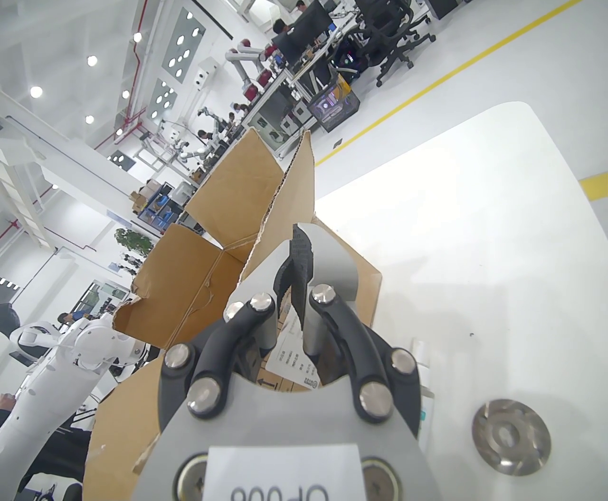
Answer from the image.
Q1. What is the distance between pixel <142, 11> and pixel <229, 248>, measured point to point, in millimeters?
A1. 7315 mm

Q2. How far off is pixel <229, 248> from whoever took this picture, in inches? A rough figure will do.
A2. 19 in

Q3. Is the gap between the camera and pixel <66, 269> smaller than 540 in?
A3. Yes

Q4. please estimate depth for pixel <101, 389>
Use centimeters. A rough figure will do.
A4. 175 cm

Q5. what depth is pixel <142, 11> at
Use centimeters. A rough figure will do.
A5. 456 cm

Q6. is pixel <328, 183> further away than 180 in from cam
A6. No

